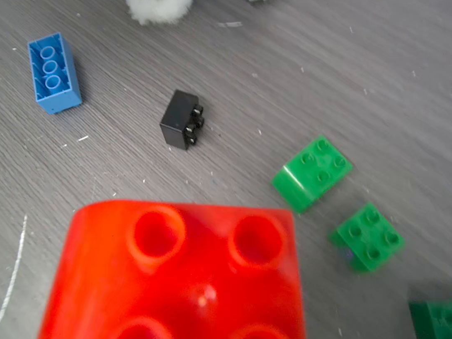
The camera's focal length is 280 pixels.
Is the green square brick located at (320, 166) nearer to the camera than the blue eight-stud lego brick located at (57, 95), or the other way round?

The green square brick

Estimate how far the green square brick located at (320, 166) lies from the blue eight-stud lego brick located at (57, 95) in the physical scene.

~0.216 m

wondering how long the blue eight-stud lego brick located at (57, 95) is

~0.069 m

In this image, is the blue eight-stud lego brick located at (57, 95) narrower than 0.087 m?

Yes

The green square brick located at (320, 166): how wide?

~0.031 m

